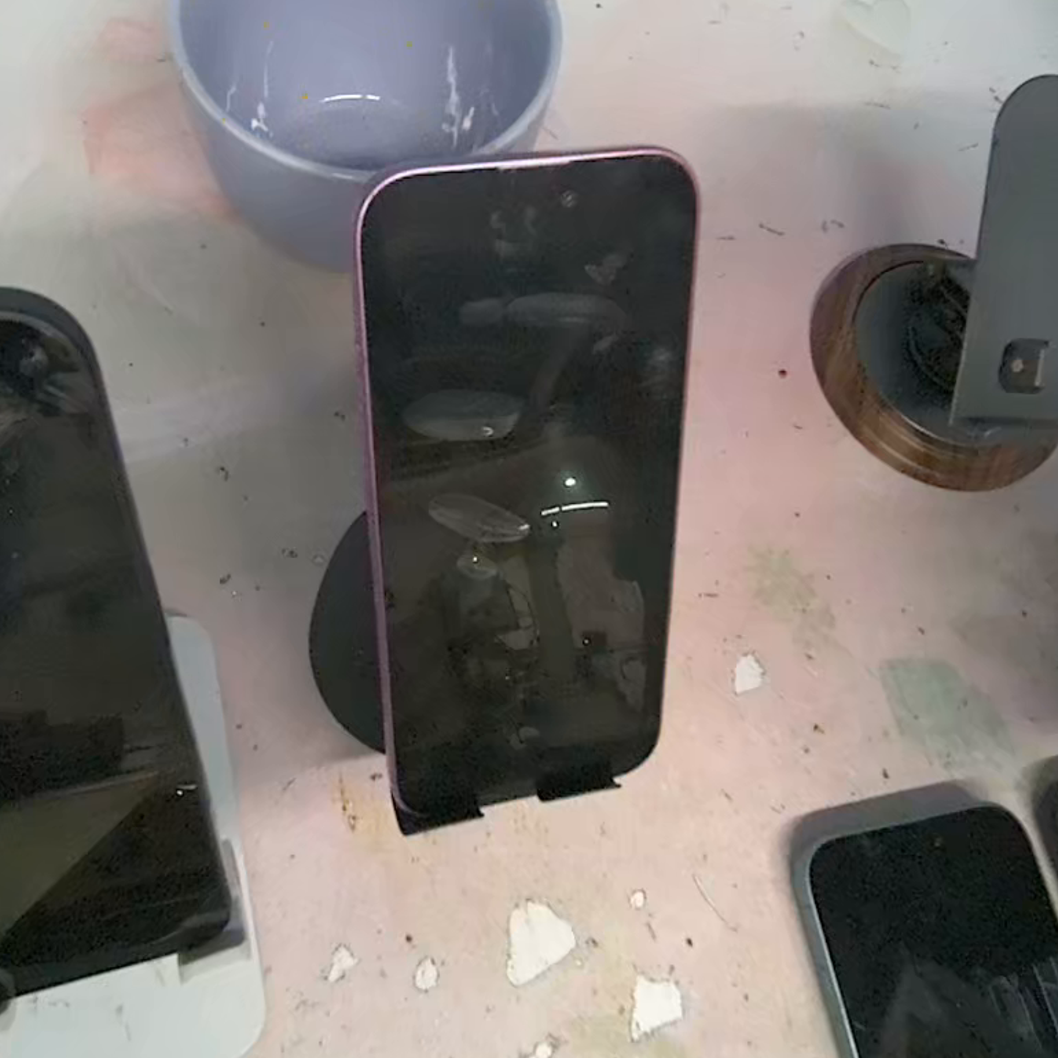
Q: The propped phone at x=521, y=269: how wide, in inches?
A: 2.8in
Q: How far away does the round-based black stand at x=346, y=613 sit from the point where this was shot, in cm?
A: 28.5cm
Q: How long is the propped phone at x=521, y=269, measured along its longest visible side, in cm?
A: 14.6cm
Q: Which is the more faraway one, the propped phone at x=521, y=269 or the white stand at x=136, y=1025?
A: The white stand
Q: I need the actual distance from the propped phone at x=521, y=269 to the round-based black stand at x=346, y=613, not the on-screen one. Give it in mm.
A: 136mm
